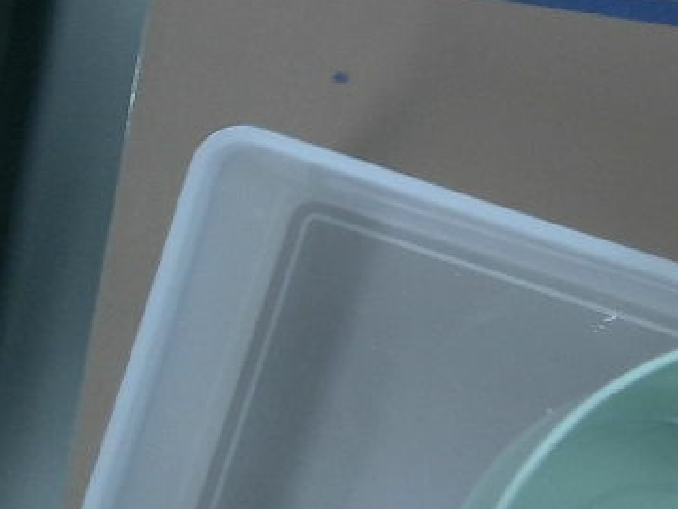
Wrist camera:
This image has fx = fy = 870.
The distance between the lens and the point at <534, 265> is 12.5 inches.
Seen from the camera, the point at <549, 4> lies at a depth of 12.6 inches.
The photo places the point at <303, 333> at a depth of 12.9 inches.
